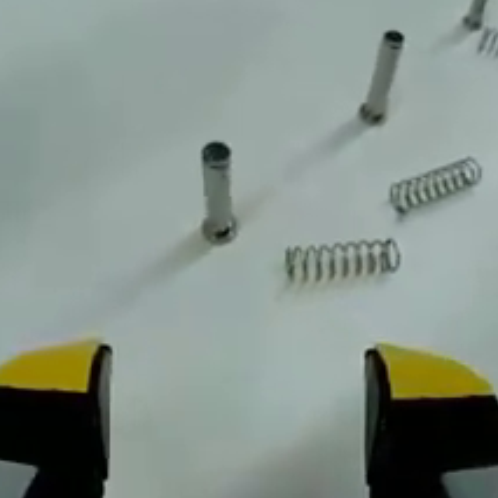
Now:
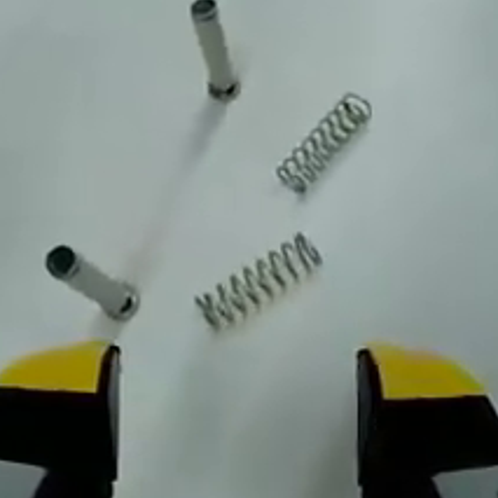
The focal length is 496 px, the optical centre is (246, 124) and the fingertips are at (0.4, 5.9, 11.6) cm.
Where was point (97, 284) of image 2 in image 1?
[225, 194]
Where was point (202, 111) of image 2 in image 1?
[347, 123]
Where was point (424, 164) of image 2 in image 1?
out of view
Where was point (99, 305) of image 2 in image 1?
[203, 221]
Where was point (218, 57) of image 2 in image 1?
[383, 84]
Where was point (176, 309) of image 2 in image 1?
[264, 253]
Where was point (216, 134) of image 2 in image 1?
[351, 144]
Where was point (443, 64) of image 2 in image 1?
out of view
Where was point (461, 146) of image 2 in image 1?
out of view
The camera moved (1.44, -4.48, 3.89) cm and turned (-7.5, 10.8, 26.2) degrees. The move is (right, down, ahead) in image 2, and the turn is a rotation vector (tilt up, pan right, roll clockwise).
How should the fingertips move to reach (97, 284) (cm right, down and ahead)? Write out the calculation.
Same point in image 1: (225, 194)
Lens distortion: too large to triangulate
Depth by eye: about 16.5 cm
Right of the camera: about -5.3 cm
Down from the camera: about 5.7 cm
From the fingertips = (right, down, depth) - fingertips = (-5.3, 5.7, 16.5) - (0.4, 5.9, 11.6) = (-5.7, -0.2, 4.9) cm
Is that point where the fingertips would close? no
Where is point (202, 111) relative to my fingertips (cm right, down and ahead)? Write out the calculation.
Same point in image 1: (347, 123)
Lens distortion: small
Without the rotation = (347, 123) rotated by (7.5, -10.8, -26.2) degrees = (231, 37)
Parallax in y = 37 - 111 = -74 px
Pixels from centre = 37 - 124 = -87 px
Depth = (focal length * move down - pixels from centre * move ahead) / parallax = (496 * (-4.48) - (-87) * 3.89) / (-74) = (-2222.08 - (-338.43)) / (-74) = -1883.65 / (-74) = 25.5 cm
Right of the camera = (x - centre x) * depth / focal length = (202 - 246) * 25.5 / 496 = -2.3 cm
Down from the camera = (y - centre y) * depth / focal length = (111 - 124) * 25.5 / 496 = -0.7 cm
From the fingertips = (right, down, depth) - fingertips = (-2.3, -0.7, 25.5) - (0.4, 5.9, 11.6) = (-2.7, -6.6, 13.9) cm
Is that point where the fingertips would close? no
